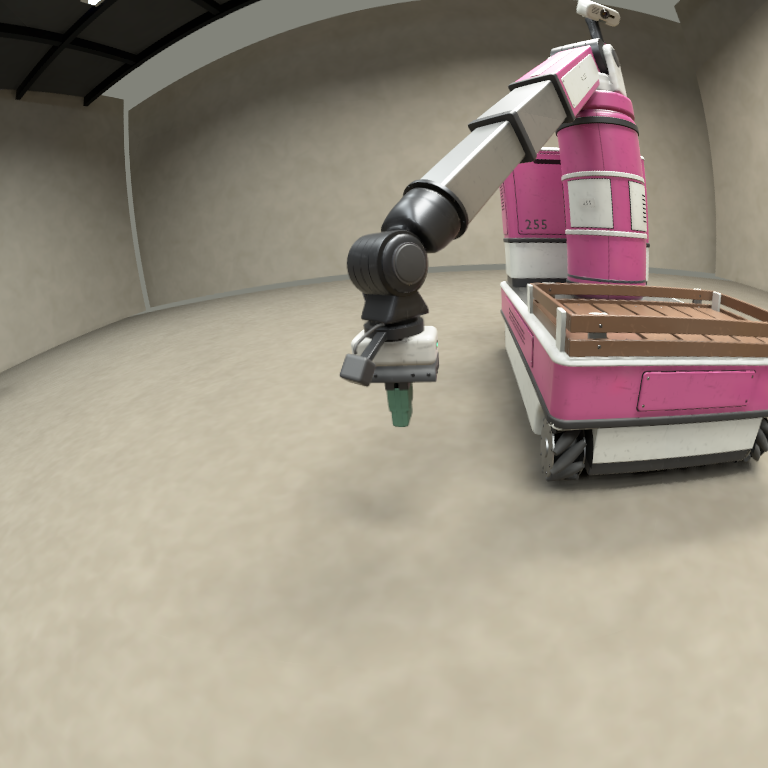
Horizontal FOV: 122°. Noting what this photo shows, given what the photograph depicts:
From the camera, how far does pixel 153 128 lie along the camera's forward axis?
16.064ft

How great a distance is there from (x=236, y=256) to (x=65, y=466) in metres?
5.734

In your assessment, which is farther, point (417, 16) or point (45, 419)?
point (417, 16)

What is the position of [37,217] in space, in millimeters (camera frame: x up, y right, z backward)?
(2583, -5375, -3315)

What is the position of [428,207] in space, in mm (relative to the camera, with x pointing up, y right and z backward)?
(194, 49, -362)

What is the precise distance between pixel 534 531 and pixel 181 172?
7472mm

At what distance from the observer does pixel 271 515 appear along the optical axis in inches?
23.14

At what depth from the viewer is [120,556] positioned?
47.6 centimetres

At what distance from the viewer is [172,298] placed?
6294 millimetres

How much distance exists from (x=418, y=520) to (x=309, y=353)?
1079mm

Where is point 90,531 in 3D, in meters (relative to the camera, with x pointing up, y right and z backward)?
(-0.304, -0.605, -0.527)

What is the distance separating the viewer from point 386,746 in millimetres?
227

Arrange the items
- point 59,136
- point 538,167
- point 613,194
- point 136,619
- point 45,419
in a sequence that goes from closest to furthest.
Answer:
1. point 136,619
2. point 613,194
3. point 538,167
4. point 45,419
5. point 59,136

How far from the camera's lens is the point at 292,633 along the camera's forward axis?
36.8 cm

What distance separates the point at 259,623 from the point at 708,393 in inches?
29.24

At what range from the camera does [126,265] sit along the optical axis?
5.376 metres

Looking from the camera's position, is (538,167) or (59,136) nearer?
(538,167)

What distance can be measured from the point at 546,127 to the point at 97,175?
292.69 inches

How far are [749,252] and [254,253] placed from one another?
7546mm

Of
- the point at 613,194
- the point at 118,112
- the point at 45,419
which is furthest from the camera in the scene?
the point at 118,112

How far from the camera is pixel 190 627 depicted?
1.194 feet

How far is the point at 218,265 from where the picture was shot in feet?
19.076
